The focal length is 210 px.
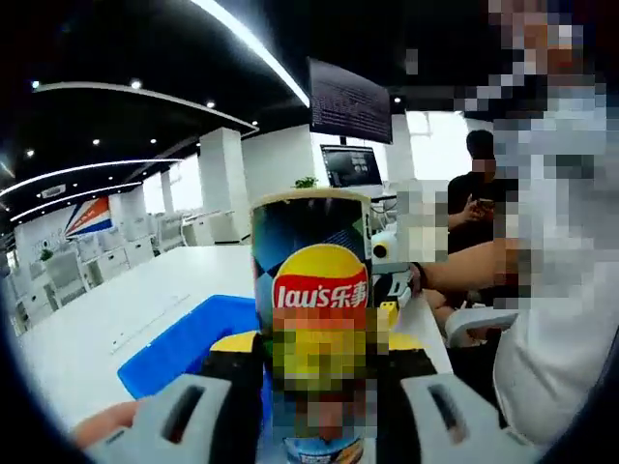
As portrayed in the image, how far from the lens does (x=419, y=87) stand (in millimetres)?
2685

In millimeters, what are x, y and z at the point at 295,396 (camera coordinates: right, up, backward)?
(-9, -72, -70)

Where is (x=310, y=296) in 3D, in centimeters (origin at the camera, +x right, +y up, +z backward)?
(-0.2, -2.5, -8.4)

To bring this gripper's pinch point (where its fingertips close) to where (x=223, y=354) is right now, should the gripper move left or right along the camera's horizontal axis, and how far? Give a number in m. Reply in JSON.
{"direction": "left", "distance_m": 0.039}

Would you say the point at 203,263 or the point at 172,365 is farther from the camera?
the point at 203,263

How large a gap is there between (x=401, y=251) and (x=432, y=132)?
4832 mm

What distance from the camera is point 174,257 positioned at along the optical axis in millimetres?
836

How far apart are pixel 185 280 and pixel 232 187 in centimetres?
386.2

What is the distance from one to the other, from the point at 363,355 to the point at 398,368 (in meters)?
0.018

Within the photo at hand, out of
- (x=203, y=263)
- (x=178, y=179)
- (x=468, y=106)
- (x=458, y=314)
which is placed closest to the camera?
(x=458, y=314)

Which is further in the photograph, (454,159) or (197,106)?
(454,159)

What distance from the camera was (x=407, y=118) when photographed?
3.724 meters

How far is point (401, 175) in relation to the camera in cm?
409.0

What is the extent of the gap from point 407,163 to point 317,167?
205.5 centimetres

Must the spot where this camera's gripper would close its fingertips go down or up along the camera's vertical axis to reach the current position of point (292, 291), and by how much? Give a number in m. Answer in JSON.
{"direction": "up", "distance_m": 0.027}

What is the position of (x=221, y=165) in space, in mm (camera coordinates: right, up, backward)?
(-1975, 1475, -3772)

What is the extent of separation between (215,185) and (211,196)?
0.280m

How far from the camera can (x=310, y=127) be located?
0.716 m

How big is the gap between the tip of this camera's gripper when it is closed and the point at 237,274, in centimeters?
51.8

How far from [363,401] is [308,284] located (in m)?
0.061

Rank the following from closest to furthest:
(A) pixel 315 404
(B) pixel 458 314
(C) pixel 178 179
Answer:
1. (A) pixel 315 404
2. (B) pixel 458 314
3. (C) pixel 178 179

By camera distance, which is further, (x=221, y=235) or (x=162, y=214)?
(x=221, y=235)

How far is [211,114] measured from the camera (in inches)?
122.33

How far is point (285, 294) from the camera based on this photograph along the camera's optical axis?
0.281 feet

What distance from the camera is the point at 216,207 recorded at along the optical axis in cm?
401.8

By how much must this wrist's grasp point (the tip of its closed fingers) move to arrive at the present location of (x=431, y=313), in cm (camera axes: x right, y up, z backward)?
(20.3, -8.4, -17.1)

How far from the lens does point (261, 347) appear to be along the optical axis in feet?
0.312
